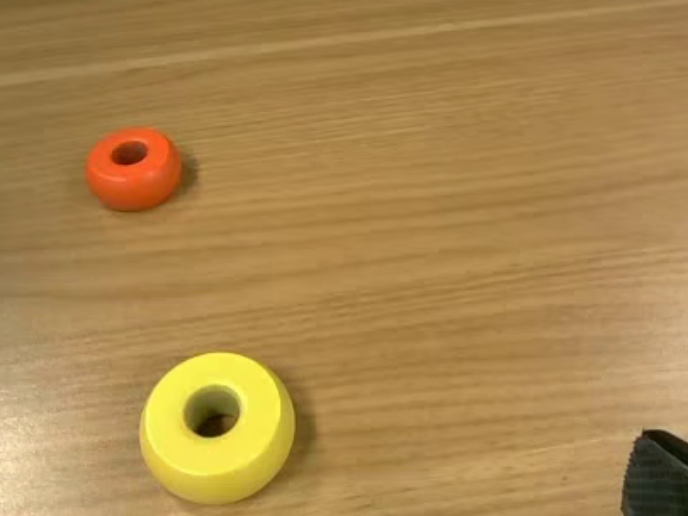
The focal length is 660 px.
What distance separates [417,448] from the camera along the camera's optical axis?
0.221 metres

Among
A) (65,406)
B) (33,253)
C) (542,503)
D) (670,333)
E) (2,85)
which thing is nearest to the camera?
(542,503)

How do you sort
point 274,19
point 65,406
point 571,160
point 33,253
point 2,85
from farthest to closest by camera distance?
1. point 274,19
2. point 2,85
3. point 571,160
4. point 33,253
5. point 65,406

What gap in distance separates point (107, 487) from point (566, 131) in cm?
26.5

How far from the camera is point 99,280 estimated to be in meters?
0.269

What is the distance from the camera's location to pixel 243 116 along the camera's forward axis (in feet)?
1.132

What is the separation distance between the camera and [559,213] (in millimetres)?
296

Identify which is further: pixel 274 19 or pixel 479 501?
pixel 274 19

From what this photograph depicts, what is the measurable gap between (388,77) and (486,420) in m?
0.212

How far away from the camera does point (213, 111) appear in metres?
0.349

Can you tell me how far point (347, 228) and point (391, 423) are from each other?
0.094 meters

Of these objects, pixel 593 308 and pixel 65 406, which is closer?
pixel 65 406

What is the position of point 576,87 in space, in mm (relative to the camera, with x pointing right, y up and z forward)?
(127, 93, 362)

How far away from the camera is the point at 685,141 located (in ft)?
1.084

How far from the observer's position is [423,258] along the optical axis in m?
0.278

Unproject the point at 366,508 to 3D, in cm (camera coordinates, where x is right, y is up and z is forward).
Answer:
(0.7, -7.7, 20.8)

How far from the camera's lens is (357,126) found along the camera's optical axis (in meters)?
0.339

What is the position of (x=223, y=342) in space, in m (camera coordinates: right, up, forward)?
(-0.046, -0.032, 0.249)

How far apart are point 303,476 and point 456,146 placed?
0.596 ft

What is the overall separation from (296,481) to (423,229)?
12.3 cm

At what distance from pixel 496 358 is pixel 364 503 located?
7.2 centimetres

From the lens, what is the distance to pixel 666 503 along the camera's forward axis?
8.7 centimetres

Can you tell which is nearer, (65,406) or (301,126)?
(65,406)
